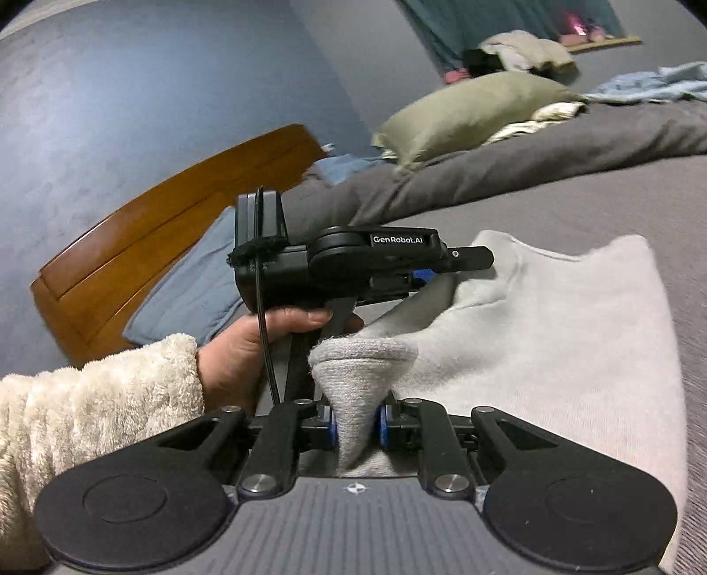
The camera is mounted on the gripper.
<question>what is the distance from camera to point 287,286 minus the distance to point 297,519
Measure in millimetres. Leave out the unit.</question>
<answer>202</answer>
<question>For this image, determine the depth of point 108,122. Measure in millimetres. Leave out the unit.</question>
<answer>1132</answer>
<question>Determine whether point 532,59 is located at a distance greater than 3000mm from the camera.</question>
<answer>No</answer>
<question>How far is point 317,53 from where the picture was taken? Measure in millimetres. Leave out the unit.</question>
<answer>2139</answer>
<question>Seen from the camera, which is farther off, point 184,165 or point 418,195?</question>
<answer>point 184,165</answer>
